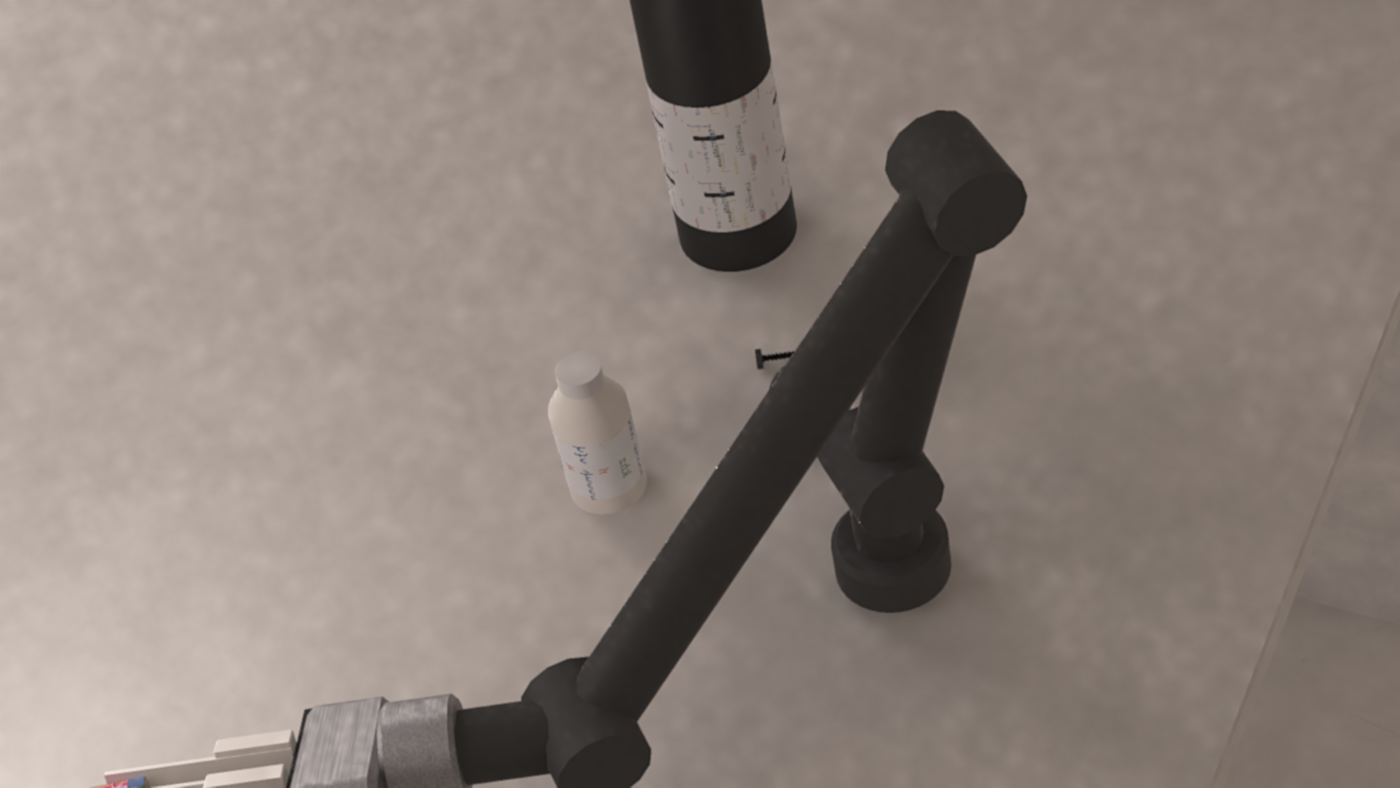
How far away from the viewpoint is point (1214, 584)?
1.458m

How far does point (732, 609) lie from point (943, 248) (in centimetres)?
32.5

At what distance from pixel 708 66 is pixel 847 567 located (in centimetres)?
35.5

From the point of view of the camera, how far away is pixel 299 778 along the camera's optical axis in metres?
1.300

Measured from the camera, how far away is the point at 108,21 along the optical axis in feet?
6.709

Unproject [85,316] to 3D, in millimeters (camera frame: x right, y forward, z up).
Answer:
(-464, 1784, 59)

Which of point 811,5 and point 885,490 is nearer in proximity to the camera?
point 885,490

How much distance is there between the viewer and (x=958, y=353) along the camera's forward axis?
1.625 metres

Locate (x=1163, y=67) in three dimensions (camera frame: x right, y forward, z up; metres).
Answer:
(0.353, 1.799, 0.249)

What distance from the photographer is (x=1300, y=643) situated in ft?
7.940

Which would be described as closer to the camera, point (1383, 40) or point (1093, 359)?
point (1093, 359)

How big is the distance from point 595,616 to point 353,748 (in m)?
0.237

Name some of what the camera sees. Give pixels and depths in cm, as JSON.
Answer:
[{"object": "bottle", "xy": [595, 436], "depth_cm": 151.6}]

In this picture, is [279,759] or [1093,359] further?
[1093,359]

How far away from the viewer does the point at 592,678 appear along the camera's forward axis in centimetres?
131.3

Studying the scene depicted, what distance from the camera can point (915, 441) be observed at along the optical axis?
4.579 feet

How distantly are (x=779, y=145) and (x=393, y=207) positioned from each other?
33.2 cm

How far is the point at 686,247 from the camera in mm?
1723
